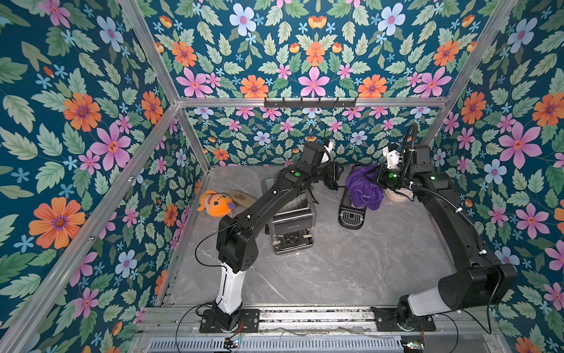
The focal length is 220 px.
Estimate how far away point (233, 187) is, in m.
1.141
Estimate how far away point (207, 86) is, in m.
0.906
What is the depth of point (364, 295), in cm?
80.8
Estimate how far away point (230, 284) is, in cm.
57.3
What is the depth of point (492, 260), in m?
0.421
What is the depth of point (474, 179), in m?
0.843
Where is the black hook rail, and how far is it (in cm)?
(320, 103), 93.3 cm
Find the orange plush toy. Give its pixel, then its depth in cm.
(219, 205), 95.6 cm
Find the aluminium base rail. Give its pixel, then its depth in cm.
(457, 329), 68.9 cm
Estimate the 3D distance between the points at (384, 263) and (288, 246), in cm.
40.0
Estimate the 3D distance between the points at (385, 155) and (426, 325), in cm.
59.7
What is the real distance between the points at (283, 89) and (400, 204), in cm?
77.8
